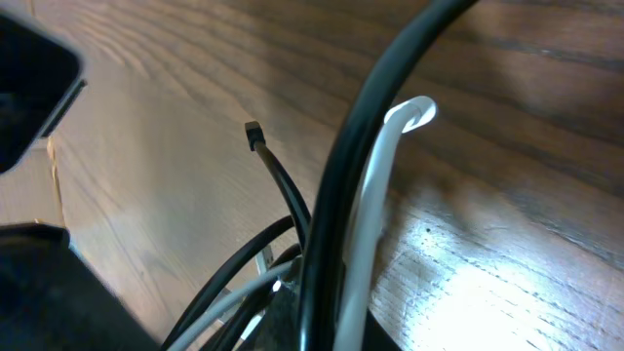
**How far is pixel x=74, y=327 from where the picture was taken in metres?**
approx. 0.076 m

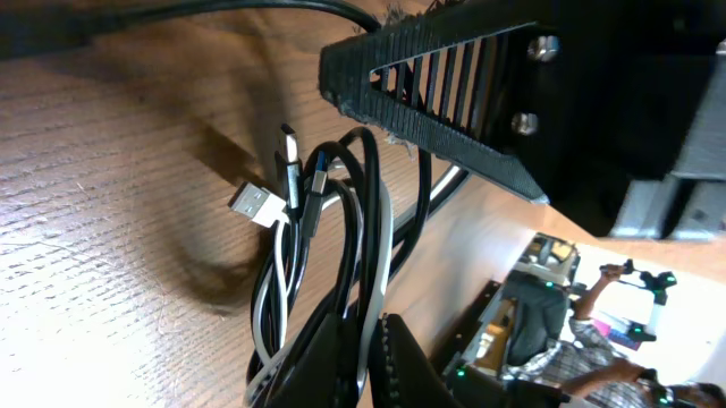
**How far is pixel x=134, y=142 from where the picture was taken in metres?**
approx. 0.124 m

